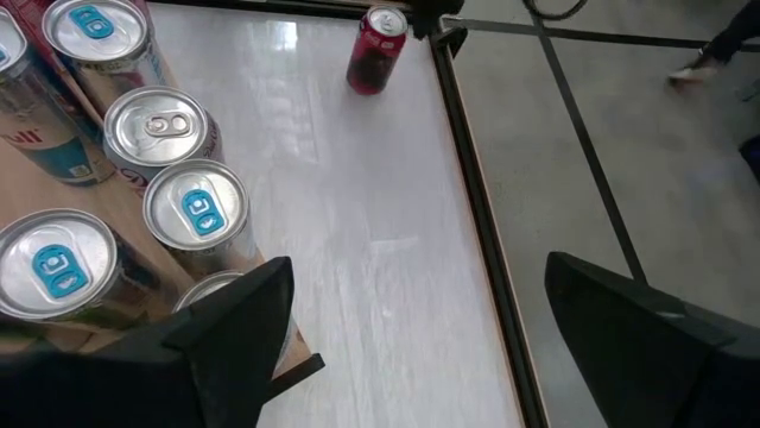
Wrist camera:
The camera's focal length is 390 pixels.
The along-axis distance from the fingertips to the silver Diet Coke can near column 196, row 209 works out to 93 mm.
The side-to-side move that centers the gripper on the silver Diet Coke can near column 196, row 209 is 106 mm to the left.
